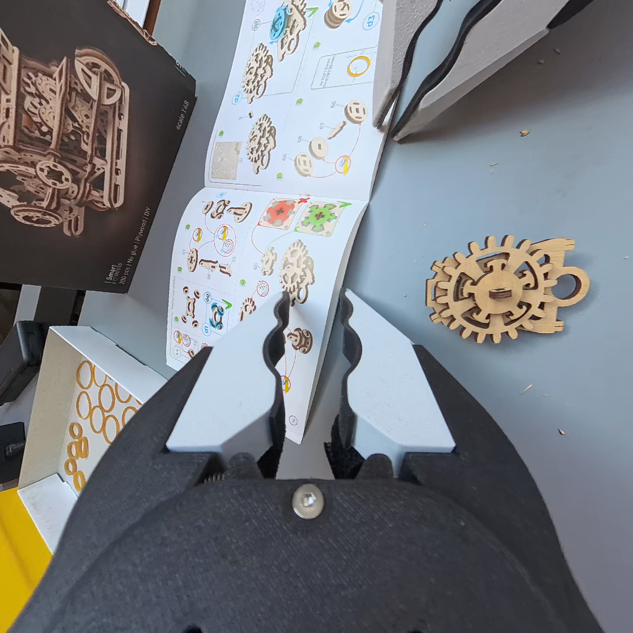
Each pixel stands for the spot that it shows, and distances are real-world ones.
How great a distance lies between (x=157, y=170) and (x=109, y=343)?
0.558 feet

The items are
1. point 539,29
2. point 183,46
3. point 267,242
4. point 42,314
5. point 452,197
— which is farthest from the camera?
point 42,314

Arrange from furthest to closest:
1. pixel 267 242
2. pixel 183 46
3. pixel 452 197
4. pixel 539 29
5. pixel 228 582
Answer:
pixel 183 46
pixel 267 242
pixel 452 197
pixel 539 29
pixel 228 582

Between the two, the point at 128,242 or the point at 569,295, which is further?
the point at 128,242

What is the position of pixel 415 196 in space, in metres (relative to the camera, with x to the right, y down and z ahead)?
(0.053, -0.064, 0.142)

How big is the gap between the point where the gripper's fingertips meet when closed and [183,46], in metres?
0.267

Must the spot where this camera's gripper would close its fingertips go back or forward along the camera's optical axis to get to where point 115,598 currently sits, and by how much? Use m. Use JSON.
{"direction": "back", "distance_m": 0.113}

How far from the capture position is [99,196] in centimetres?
20.5

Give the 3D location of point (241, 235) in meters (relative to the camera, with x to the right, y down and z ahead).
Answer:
(-0.050, -0.054, 0.176)

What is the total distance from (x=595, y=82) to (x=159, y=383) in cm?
30.8

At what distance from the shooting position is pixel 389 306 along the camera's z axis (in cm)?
14.6

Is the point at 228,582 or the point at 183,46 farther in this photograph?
the point at 183,46

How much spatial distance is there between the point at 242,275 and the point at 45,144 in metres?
0.149

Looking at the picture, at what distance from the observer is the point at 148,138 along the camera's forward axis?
0.692ft

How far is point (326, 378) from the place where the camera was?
161 mm

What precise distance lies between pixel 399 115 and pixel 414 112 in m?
0.023

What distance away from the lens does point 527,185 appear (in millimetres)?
120

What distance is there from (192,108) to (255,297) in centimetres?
18.5

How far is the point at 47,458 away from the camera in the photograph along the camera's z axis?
29.5 centimetres

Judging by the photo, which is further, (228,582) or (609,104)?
(609,104)

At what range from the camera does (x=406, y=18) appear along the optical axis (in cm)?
10.1

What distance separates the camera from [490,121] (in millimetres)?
127

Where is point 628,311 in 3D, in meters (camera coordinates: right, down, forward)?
(0.122, -0.002, 0.104)

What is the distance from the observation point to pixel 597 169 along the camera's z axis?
0.109 m

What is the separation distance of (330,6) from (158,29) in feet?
0.650

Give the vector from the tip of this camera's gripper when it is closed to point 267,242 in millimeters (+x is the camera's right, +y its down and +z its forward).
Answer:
(-30, -32, 14)

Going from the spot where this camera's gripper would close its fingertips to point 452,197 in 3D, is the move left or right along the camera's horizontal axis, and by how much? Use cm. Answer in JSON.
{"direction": "right", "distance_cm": 6.9}
